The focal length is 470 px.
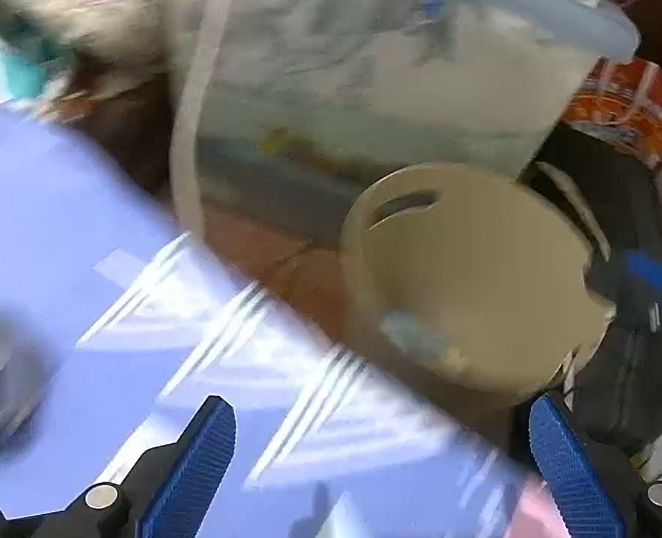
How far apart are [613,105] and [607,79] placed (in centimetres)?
6.7

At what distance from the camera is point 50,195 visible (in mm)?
289

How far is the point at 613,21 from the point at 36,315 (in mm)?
454

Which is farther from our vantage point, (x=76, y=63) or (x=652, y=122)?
(x=652, y=122)

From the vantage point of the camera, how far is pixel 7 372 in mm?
184

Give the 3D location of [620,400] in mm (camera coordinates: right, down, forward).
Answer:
(407, 187, 548)

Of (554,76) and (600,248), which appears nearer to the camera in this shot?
(554,76)

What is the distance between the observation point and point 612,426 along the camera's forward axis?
0.532m

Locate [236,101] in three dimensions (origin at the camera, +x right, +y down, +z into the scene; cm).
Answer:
(-10.0, -17.1, 45.1)

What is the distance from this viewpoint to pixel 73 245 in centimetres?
26.5

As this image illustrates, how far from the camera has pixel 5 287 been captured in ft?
0.773

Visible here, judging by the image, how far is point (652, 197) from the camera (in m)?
0.766

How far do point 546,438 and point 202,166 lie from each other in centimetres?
51.8

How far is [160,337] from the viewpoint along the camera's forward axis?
228 mm

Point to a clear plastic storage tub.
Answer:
(368, 58)

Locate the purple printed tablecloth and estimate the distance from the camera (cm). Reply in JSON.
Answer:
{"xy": [42, 247], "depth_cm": 26.0}

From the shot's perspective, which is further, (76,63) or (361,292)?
(76,63)

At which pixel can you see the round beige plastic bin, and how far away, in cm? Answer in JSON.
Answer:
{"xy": [473, 278], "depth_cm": 43.2}

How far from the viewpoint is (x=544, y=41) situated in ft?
1.033

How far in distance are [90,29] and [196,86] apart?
0.140 metres
